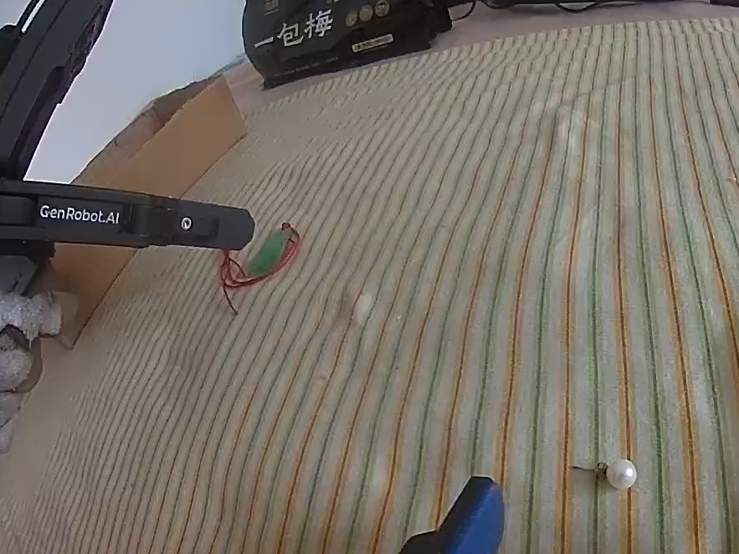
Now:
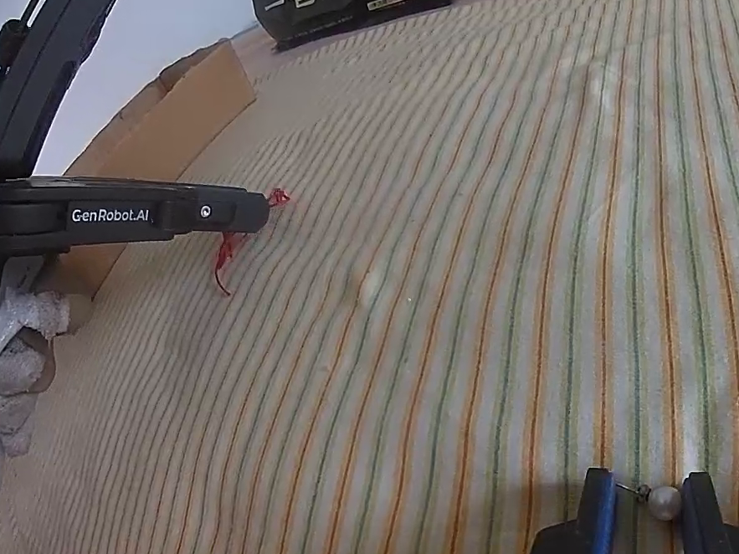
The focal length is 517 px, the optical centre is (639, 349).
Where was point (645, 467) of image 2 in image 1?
[604, 449]
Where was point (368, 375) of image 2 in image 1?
[363, 381]
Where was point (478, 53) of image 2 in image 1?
[456, 97]
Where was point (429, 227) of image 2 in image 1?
[415, 255]
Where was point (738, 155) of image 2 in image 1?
[688, 189]
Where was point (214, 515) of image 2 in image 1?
[218, 508]
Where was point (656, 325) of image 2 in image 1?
[613, 334]
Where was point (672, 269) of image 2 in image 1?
[627, 288]
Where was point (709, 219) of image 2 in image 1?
[660, 245]
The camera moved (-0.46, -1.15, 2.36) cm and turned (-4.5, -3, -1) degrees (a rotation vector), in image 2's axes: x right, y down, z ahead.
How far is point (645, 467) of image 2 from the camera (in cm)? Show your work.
In image 1: (604, 449)
Lens distortion: small
Without the rotation = (604, 449) rotated by (4.5, 3, 1) degrees = (630, 407)
Parallax in y = 407 − 467 = -60 px
Pixels from centre = 407 − 349 = 58 px
Depth = (focal length × move down − pixels from centre × move ahead) / parallax = (517 × (-1.15) − 58 × 2.36) / (-60) = (-594.55 − 136.88) / (-60) = -731.43 / (-60) = 12.2 cm
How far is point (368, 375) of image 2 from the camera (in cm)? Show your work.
In image 1: (363, 381)
Lens distortion: too large to triangulate
Depth by eye ≈ 14.7 cm
